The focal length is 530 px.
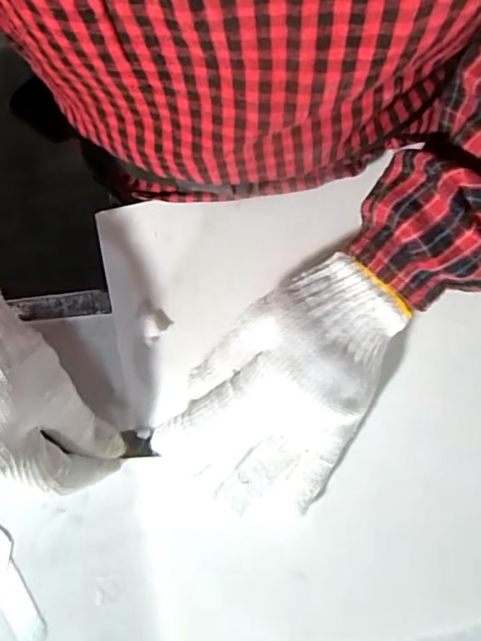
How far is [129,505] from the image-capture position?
0.352 meters

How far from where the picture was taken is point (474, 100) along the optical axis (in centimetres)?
27.3

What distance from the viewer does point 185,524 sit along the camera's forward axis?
0.348 meters

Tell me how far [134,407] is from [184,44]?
0.770 ft

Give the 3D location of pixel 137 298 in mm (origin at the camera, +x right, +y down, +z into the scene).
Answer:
(-70, -16, 357)

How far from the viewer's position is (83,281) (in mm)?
1214

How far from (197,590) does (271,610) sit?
0.153 ft

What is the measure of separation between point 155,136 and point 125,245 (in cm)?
11.1

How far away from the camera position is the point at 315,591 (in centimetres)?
34.4

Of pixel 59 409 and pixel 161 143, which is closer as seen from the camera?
pixel 161 143

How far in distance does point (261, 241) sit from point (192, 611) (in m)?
0.237

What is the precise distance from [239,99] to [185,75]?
24 mm

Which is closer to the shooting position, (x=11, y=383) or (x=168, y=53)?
(x=168, y=53)

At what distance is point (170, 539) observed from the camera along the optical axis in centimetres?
35.0

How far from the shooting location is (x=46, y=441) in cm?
30.2

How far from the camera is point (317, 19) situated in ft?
0.563

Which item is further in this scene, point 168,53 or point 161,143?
point 161,143

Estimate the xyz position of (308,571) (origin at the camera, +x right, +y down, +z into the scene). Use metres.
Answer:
(0.041, 0.152, 0.344)

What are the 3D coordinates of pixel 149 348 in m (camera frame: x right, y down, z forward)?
(-0.060, 0.017, 0.353)

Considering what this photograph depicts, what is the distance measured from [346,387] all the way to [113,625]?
0.212m

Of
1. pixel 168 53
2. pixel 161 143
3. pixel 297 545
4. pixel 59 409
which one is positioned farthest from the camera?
pixel 297 545

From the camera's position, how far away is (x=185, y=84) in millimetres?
215

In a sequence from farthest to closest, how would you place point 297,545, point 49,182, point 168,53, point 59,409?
point 49,182, point 297,545, point 59,409, point 168,53
